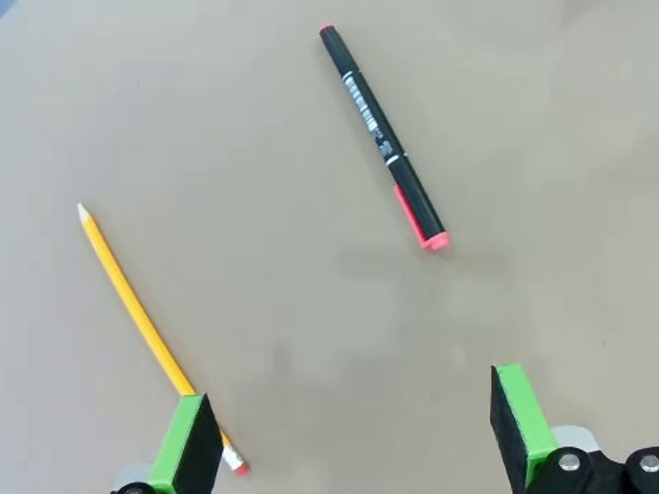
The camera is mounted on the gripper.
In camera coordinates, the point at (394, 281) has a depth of 248 millimeters.
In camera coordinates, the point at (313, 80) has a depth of 267 millimeters.
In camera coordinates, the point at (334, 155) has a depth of 260 millimeters.
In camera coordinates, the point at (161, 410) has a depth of 265 millimeters.
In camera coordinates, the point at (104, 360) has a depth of 275 millimeters.
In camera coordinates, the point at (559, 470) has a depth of 89 millimeters.
